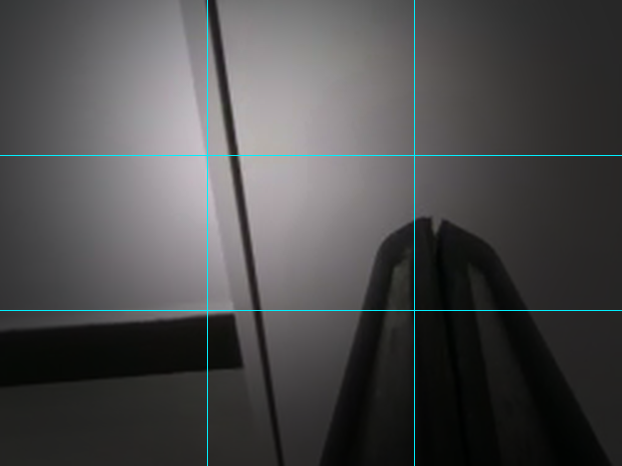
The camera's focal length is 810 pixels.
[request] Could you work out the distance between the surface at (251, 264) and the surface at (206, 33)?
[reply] 92 mm
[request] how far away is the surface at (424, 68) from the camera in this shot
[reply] 255 mm
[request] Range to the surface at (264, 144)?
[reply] 267 mm
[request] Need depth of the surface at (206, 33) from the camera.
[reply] 240 mm
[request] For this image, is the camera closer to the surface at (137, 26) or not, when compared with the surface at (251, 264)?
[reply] No
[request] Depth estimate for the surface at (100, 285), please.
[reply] 633 mm
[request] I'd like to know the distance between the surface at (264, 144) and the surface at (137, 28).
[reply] 269 mm
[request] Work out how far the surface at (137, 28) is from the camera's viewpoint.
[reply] 504 mm
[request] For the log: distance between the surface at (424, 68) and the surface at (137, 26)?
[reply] 293 mm
